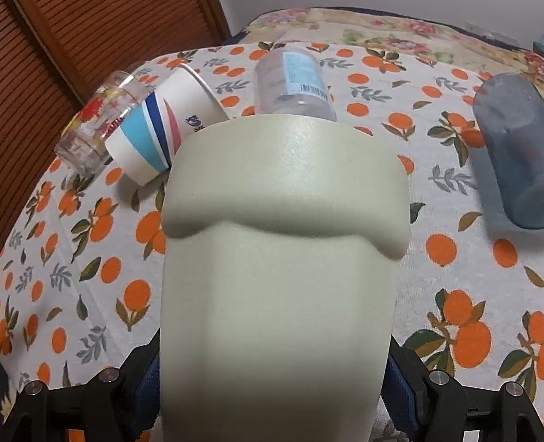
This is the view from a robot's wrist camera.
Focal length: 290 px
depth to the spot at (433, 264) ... 0.144m.
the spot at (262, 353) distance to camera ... 0.059m.
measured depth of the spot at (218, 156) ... 0.069m.
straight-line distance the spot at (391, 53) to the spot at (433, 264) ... 0.255m.
